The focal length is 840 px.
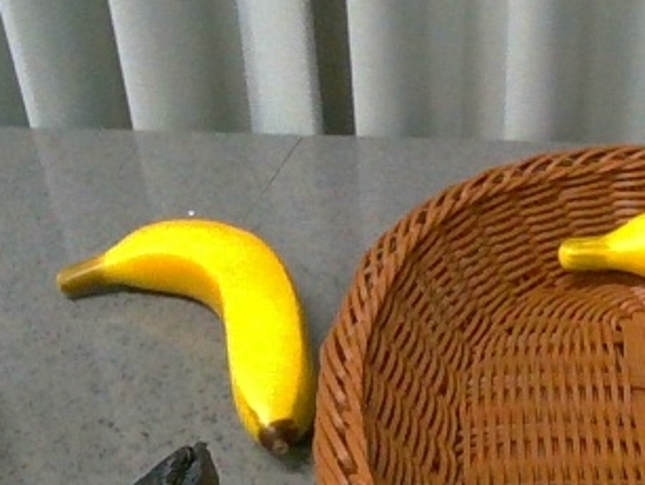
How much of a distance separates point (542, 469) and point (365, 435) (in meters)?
0.087

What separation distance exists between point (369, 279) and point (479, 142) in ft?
1.069

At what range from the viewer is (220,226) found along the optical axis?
0.432 meters

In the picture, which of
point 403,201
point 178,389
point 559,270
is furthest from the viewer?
point 403,201

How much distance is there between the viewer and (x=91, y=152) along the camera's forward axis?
0.634 metres

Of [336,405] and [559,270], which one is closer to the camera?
[336,405]

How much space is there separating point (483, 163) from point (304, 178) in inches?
4.89

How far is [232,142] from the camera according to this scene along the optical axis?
0.643 m

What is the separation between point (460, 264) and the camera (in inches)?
14.62

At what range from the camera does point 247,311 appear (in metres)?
0.359

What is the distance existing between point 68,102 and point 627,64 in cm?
43.3

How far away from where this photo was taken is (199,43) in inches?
26.51

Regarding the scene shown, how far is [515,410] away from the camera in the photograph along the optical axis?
0.321 metres

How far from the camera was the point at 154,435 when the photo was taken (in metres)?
0.348

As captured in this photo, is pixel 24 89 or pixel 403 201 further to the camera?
pixel 24 89

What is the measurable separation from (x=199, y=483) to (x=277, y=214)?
434 mm

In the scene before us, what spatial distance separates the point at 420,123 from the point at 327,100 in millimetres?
73

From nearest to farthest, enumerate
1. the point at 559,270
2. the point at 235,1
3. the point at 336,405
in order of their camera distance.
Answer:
1. the point at 336,405
2. the point at 559,270
3. the point at 235,1

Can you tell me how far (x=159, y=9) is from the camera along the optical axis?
2.127 ft

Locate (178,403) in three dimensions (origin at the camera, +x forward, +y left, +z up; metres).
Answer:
(0.365, 0.059, -0.068)

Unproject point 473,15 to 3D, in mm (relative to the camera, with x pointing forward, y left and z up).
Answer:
(626, -114, 170)

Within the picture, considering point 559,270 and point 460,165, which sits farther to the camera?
point 460,165

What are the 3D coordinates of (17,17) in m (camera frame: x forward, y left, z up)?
(0.658, 0.217, 0.163)
